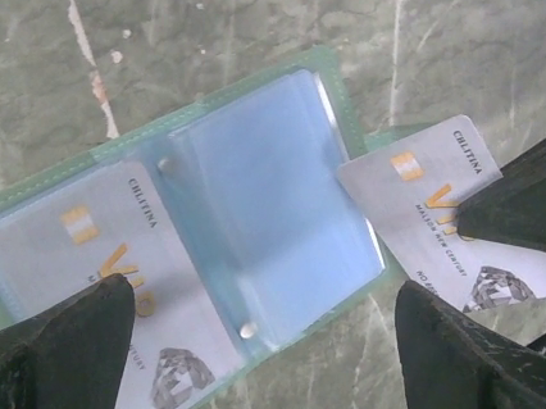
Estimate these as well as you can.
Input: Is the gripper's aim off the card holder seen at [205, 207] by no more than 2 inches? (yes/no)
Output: Yes
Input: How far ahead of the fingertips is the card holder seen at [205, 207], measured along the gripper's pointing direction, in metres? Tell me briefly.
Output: The approach-axis offset between the TCP and the card holder seen at [205, 207] is 0.048 metres.
